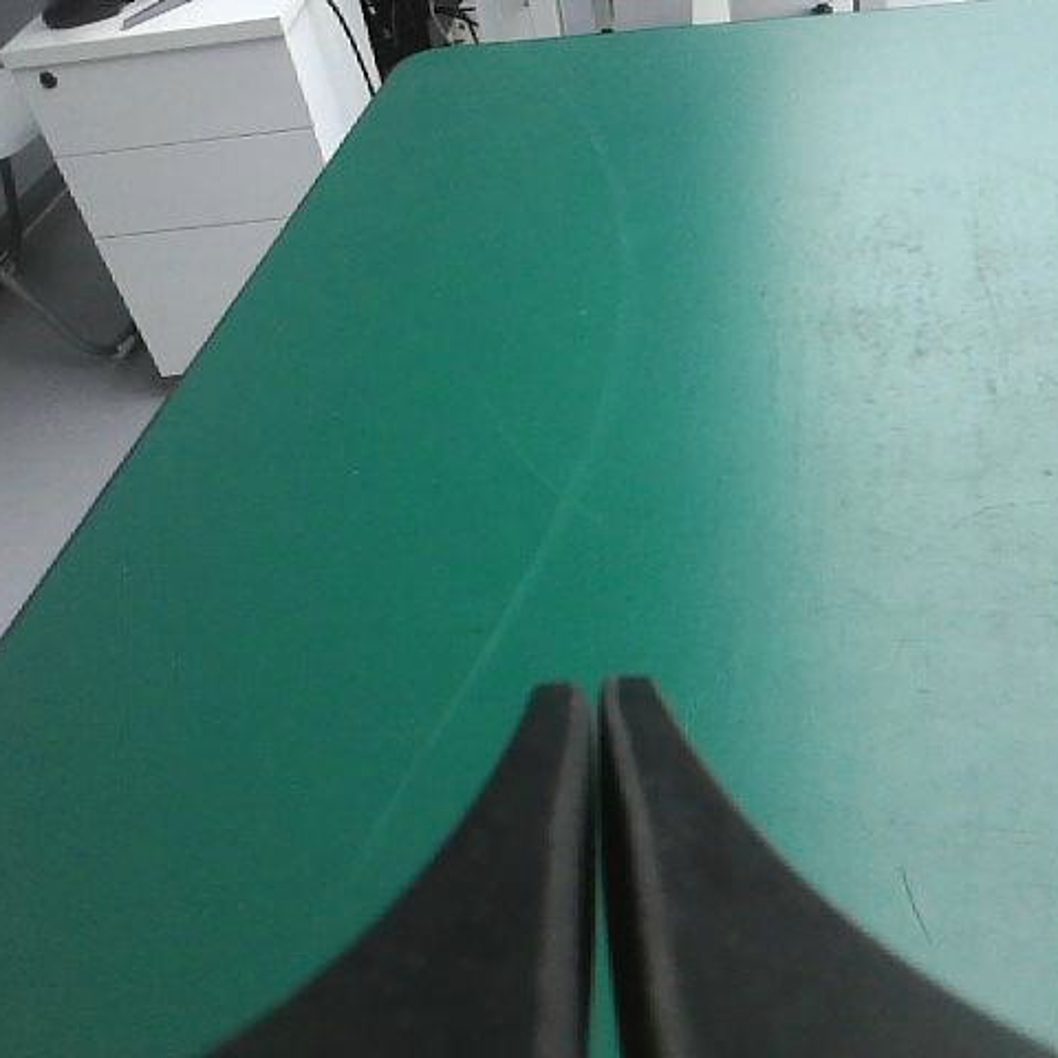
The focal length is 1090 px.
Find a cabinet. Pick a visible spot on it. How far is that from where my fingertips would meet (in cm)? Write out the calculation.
Where the fingertips would meet: at (596, 761), depth ≈ 12.0 cm
Cabinet: at (170, 133), depth ≈ 179.9 cm
Ahead = object depth − fingertip depth = 179.9 − 12.0 = 167.9 cm
Right of the fingertips ≈ -67.4 cm
Down from the fingertips ≈ -59.2 cm
Distance = √(ahead² + right² + down²) = √(167.9² + (-67.4)² + (-59.2)²) = 190.4 cm
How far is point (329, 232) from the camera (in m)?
0.58
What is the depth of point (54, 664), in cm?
37.8
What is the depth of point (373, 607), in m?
0.37
